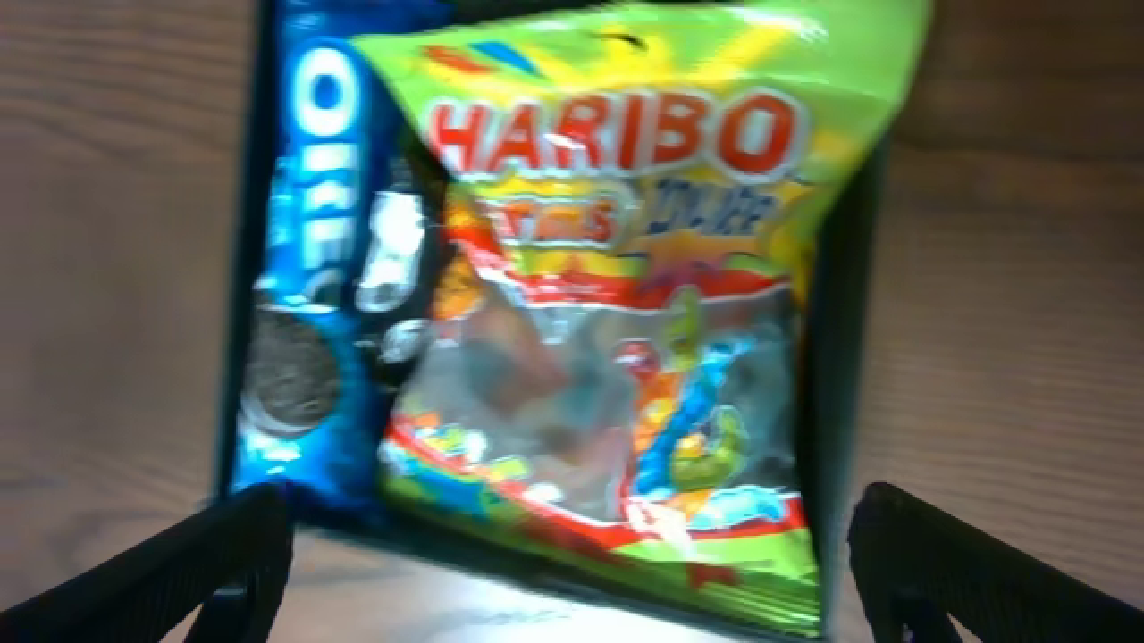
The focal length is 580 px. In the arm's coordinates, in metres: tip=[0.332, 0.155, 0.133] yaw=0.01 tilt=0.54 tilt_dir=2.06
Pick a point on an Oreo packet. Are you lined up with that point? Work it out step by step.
Oreo packet: pixel (315, 268)
Where the gripper would land: (661, 421)
Offset right in the picture ≈ -0.099 m
Offset up in the picture ≈ 0.054 m
Picture right, in the arm's axes = (cos(yaw), sin(yaw)) = (cos(0.01), sin(0.01)) = (1.000, 0.010)
Picture up, in the arm's axes = (-sin(yaw), cos(yaw)) = (-0.010, 1.000)
Move = offset right * picture right + offset up * picture up = -0.099 * (1.000, 0.010) + 0.054 * (-0.010, 1.000) = (-0.100, 0.053) m
New position = tip + move = (0.332, 0.155) + (-0.100, 0.053) = (0.232, 0.208) m
Distance to move = sqrt((-0.100)^2 + 0.053^2) = 0.113 m
Lined up (within 0.02 m)? 0.113 >= 0.02, so no
